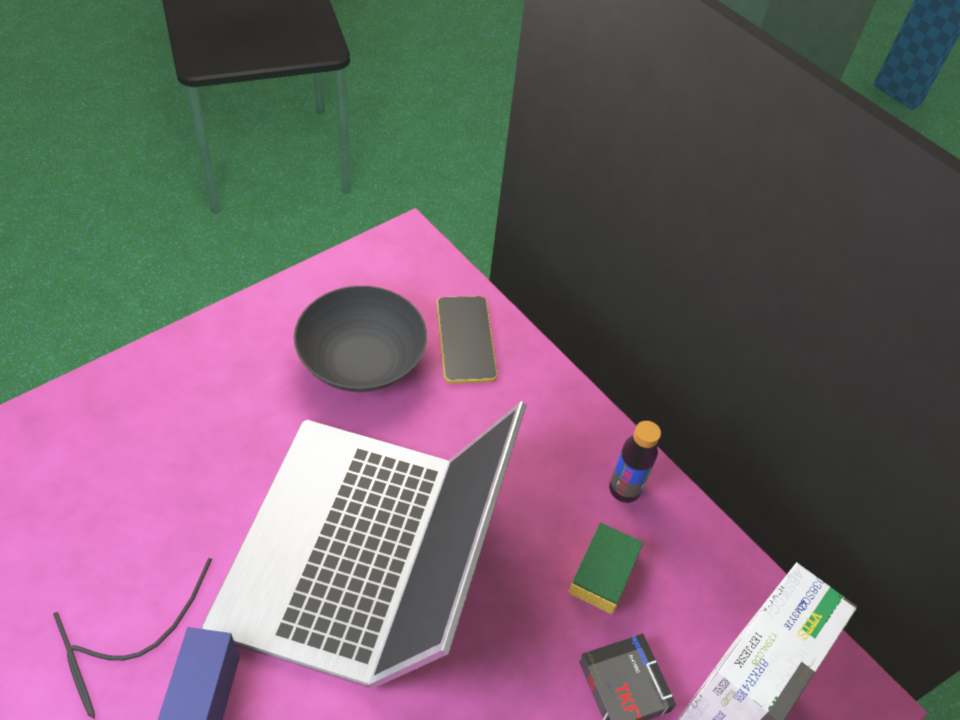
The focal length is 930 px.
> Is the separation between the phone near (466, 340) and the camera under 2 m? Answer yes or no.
Yes.
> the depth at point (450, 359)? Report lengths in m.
1.32
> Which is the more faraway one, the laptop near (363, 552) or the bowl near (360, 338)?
bowl
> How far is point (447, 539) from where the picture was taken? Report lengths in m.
1.05
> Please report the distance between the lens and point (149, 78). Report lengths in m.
3.02
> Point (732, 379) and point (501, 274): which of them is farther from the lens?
point (501, 274)
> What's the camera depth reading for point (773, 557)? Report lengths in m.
1.51
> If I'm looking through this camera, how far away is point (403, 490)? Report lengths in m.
1.18
